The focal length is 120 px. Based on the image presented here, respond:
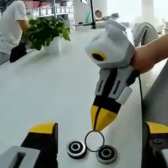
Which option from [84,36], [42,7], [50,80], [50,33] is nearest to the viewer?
[50,80]

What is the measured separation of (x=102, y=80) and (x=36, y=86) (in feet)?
1.176

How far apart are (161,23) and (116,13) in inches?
92.08

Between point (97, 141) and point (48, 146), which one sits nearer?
point (48, 146)

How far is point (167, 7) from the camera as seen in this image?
3.363 m

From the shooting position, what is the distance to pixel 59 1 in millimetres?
3471

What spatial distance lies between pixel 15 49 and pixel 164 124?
3.722 feet

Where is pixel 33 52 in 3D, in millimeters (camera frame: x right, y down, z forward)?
(-512, -288, 1029)

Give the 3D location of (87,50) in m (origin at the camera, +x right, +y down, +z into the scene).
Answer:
(0.004, -0.059, 0.202)

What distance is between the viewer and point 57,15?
129.64 inches

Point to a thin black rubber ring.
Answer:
[95,141]

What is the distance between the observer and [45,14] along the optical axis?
2786 millimetres

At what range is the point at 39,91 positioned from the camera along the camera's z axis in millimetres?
452

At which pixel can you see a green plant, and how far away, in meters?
(44, 31), 0.717 meters

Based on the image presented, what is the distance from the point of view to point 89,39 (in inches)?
42.74

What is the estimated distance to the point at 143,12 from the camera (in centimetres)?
396.0

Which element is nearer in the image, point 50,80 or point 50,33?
point 50,80

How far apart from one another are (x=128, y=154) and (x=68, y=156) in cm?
12.7

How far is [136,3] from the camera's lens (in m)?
3.895
